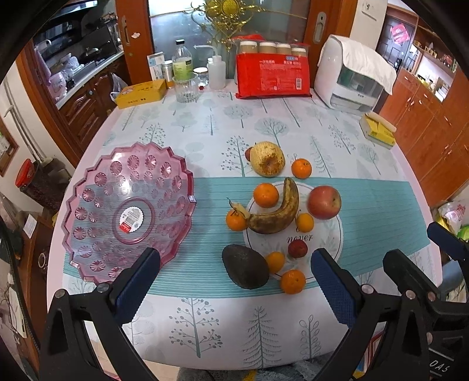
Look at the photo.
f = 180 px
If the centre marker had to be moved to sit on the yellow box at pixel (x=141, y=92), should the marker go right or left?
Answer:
Left.
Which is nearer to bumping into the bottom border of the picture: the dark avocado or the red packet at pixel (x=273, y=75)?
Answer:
The dark avocado.
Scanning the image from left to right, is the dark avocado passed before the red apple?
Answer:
Yes.
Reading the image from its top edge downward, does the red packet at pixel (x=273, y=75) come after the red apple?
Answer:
No.
